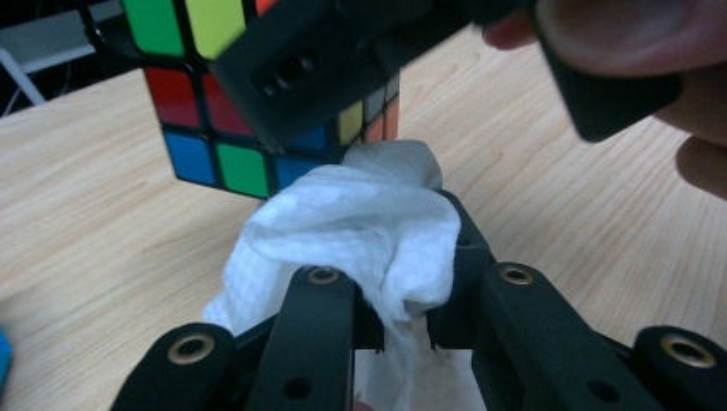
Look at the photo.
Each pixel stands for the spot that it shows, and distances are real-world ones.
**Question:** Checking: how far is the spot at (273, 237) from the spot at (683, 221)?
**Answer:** 20.2 centimeters

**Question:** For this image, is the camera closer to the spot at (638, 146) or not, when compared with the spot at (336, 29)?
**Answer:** no

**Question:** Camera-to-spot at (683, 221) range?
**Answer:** 18.1 centimeters

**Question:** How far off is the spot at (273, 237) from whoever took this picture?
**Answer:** 8.0 centimeters

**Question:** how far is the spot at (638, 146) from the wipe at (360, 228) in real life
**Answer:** 22.6 centimeters

